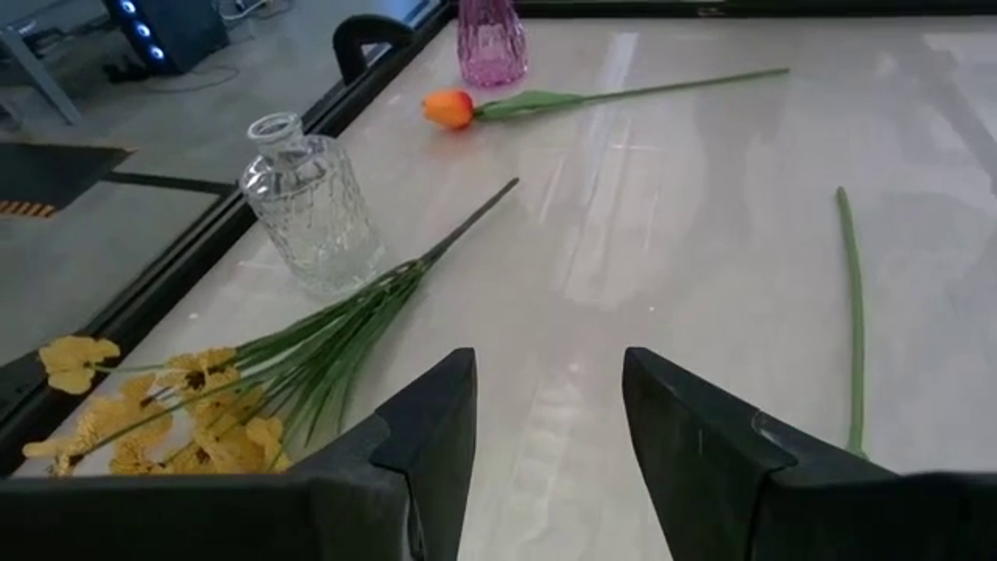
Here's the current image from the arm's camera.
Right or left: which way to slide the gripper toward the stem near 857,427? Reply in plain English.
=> To line up with the stem near 857,427, the gripper must shift right.
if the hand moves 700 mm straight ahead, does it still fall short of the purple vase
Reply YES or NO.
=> NO.
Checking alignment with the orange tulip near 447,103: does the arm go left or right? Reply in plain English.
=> In the photo, the orange tulip near 447,103 is found to the left of the gripper.
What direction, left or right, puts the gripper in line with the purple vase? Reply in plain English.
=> Relative to the gripper, the purple vase is on the left.
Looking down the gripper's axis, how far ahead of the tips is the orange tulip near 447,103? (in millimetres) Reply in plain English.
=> Along the gripper's pointing direction, the orange tulip near 447,103 lies ahead of the fingertips by 363 mm.
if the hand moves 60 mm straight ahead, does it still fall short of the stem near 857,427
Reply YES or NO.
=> YES.
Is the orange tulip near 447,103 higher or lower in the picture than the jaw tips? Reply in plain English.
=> The orange tulip near 447,103 is higher in the picture.
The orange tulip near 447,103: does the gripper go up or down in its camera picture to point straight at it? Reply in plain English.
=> Per the wrist feed, pointing the jaws at the orange tulip near 447,103 needs a move up.
